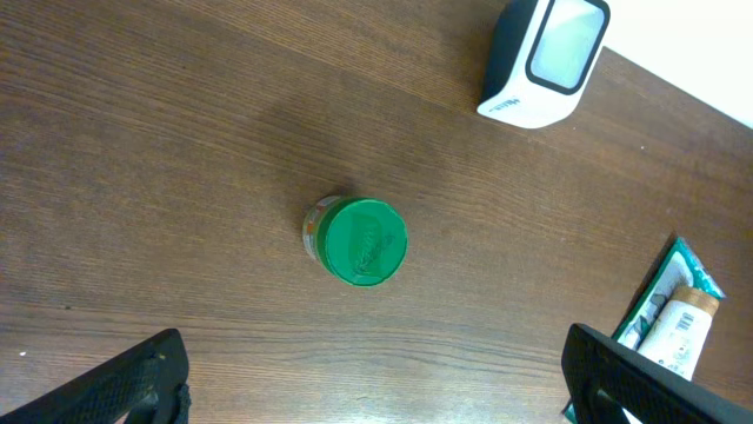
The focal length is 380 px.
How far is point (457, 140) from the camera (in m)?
0.40
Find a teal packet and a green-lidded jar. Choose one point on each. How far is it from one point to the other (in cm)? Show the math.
Teal packet: at (680, 271), depth: about 54.3 cm
Green-lidded jar: at (354, 225), depth: about 27.6 cm
Difference in the image plane: about 45.7 cm
Depth difference = 54.3 - 27.6 = 26.7 cm
Straight-line distance = sqrt(difference in the image plane^2 + depth difference^2) = sqrt(45.7^2 + 26.7^2) = 52.9 cm
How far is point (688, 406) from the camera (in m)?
0.06
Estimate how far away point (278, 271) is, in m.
0.34
